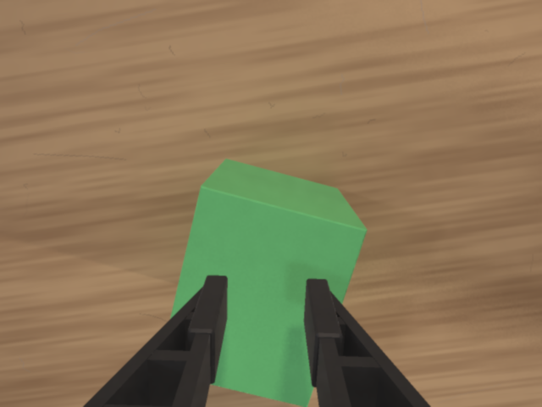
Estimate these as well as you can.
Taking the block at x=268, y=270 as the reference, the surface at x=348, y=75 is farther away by 45 millimeters.
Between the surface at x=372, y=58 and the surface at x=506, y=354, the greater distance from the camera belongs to the surface at x=506, y=354.
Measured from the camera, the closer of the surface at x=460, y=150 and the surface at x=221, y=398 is the surface at x=460, y=150.
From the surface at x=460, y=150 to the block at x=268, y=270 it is 106 millimeters.
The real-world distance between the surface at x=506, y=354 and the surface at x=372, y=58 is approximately 154 millimeters.
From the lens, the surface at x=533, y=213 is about 182 millimeters away.
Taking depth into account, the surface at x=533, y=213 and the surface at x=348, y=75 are 102 millimeters apart.
